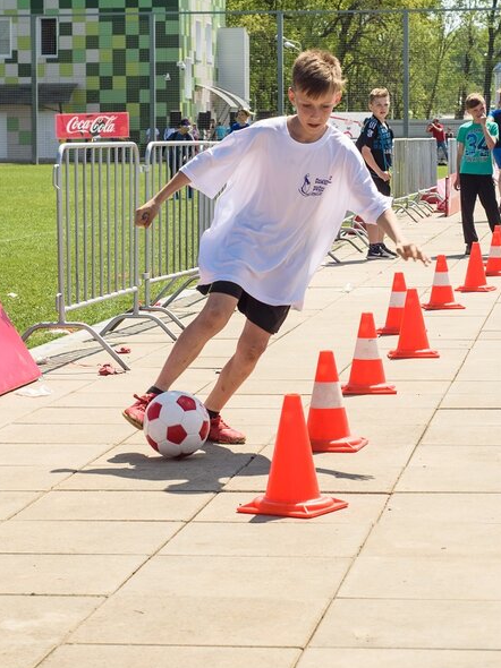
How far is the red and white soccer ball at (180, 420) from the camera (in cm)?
689.8
